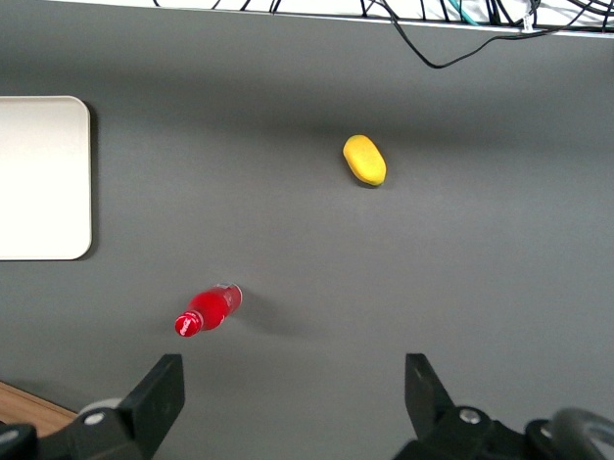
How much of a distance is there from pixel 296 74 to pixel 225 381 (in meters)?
0.51

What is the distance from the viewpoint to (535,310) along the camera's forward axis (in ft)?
2.06

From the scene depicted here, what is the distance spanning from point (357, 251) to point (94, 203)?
433 millimetres

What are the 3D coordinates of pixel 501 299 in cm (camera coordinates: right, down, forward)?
(31.6, 11.4, 62.6)

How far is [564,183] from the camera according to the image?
61.6 centimetres

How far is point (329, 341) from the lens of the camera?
638 millimetres

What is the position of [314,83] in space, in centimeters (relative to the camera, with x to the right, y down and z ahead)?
(1.3, -23.5, 62.3)

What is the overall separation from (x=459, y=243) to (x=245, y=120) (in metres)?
0.40

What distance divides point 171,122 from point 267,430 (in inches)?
20.87

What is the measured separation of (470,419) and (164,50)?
0.68 m

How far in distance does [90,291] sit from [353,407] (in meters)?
0.47

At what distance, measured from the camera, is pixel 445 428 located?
0.321 feet

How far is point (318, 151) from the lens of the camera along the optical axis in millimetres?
625

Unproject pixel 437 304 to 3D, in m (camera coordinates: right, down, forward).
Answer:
(0.212, 0.122, 0.630)

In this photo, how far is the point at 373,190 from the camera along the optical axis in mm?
623

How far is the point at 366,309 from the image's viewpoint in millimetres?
634

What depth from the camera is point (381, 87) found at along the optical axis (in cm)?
62.1

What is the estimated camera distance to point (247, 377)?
64.7cm
